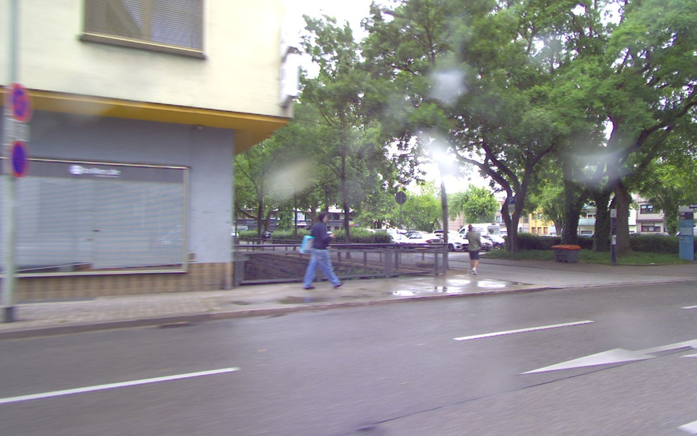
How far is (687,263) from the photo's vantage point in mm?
18725

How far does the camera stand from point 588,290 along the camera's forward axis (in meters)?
10.6

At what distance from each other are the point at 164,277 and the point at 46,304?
215 cm

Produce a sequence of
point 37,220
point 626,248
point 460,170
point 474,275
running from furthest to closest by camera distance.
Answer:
point 460,170 > point 626,248 > point 474,275 > point 37,220

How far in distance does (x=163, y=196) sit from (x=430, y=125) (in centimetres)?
698

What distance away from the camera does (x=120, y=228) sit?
9.61m

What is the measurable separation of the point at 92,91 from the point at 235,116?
2.65 meters

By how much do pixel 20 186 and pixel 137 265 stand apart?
261 centimetres

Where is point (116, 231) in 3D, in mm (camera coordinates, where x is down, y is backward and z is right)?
(281, -9585, -4951)

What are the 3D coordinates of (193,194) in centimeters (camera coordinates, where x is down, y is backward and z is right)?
(-50, -1013, -352)

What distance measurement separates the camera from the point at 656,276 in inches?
563

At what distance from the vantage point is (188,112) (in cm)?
950

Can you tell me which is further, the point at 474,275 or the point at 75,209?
the point at 474,275

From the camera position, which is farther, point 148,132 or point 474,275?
point 474,275

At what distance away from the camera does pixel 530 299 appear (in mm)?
9196

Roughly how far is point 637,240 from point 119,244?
90.6 feet

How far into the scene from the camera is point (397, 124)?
12.8 metres

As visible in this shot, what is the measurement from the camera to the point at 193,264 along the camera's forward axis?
10.1 meters

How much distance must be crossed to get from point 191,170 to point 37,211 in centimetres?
298

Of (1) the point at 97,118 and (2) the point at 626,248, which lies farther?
(2) the point at 626,248

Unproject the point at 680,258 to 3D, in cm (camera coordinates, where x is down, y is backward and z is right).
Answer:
(194, -2064, 1650)

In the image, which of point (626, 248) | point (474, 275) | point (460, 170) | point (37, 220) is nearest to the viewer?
point (37, 220)

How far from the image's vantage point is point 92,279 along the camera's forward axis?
941 centimetres
